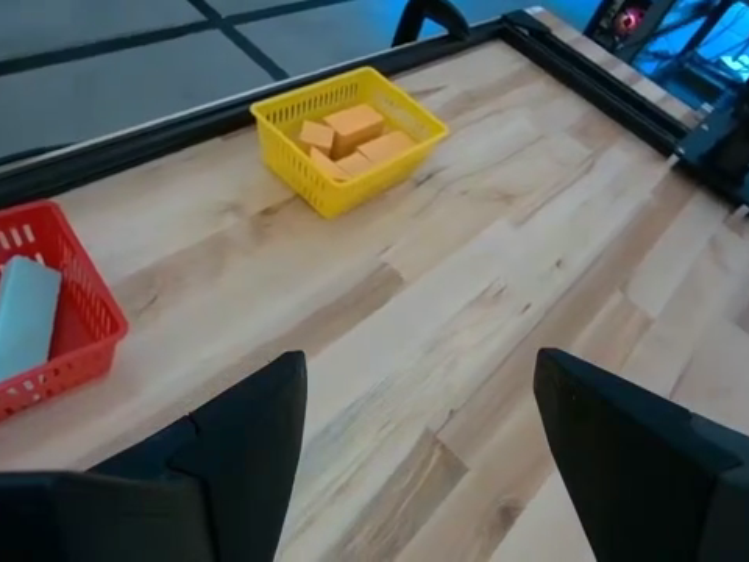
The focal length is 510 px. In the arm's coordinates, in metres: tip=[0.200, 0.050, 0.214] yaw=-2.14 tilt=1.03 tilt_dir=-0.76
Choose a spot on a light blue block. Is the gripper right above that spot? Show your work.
Light blue block: at (21, 325)
Going straight down, the gripper lands at: (274, 556)
Offset right in the picture ≈ -0.166 m
Offset up in the picture ≈ 0.111 m
Picture right, in the arm's axes = (cos(yaw), sin(yaw)) = (cos(-2.14), sin(-2.14)) = (-0.539, -0.842)
Picture up, in the arm's axes = (-sin(yaw), cos(yaw)) = (0.842, -0.539)
Move = offset right * picture right + offset up * picture up = -0.166 * (-0.539, -0.842) + 0.111 * (0.842, -0.539) = (0.183, 0.080) m
New position = tip + move = (0.200, 0.050) + (0.183, 0.080) = (0.383, 0.130) m
Distance to move = sqrt(0.183^2 + 0.080^2) = 0.200 m
Lined up (within 0.02 m)? 0.200 >= 0.02, so no
